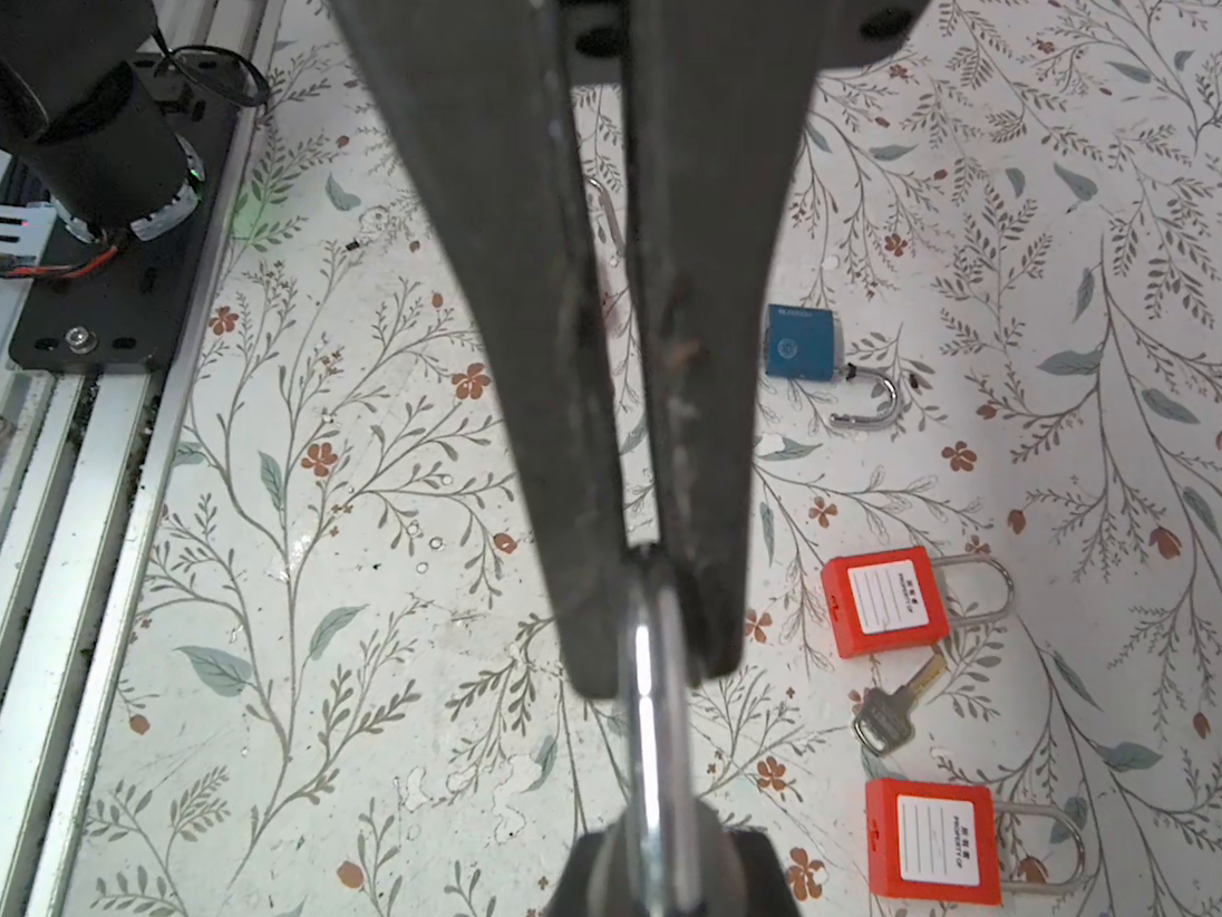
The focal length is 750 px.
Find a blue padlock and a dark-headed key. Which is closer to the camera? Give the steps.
Blue padlock: at (802, 341), depth ≈ 38.6 cm
Dark-headed key: at (893, 713), depth ≈ 32.4 cm
Compare the depths: 32.4 < 38.6
Closer: dark-headed key
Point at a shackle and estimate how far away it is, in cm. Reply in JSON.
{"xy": [657, 760], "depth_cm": 6.1}
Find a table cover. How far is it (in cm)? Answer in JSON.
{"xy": [330, 841], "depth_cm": 28.9}
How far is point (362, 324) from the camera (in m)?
0.386
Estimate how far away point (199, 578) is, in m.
0.326
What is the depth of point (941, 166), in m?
0.464
